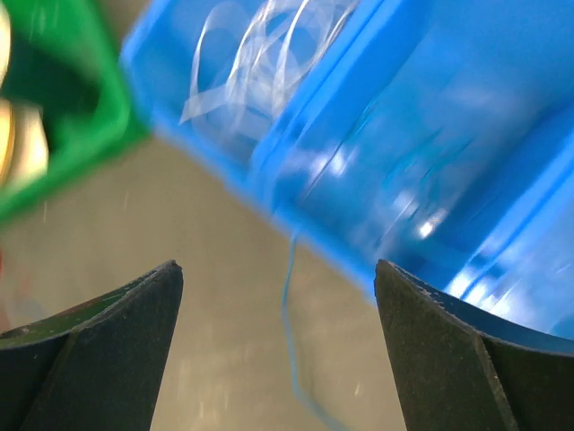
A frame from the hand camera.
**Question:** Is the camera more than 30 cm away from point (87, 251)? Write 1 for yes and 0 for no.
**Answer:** 1

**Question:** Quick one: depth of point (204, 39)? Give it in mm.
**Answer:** 323 mm.

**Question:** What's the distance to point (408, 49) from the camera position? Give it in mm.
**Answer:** 310 mm.

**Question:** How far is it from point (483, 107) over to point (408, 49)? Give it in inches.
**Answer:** 3.3 in.

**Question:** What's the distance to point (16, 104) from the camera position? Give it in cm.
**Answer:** 32.7 cm.

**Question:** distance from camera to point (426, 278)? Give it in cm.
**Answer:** 27.5 cm.

